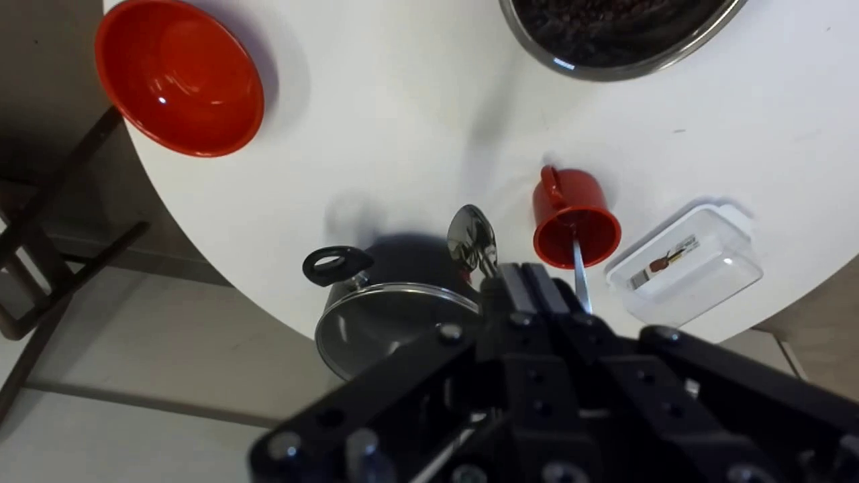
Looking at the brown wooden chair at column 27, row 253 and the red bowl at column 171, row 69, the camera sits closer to the red bowl.
